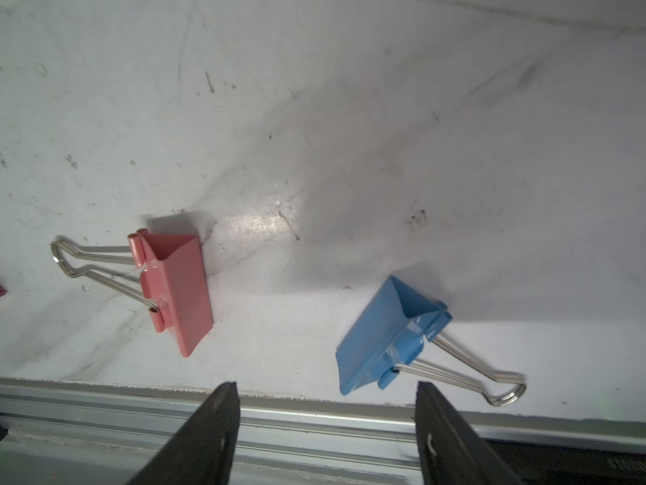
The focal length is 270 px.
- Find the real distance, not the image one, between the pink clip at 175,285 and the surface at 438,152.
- 0.105 m.
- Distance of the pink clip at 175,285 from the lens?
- 0.108 m.
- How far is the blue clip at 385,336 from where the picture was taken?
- 0.101 m.
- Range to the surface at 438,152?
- 0.081 m.
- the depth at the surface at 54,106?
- 0.098 m.
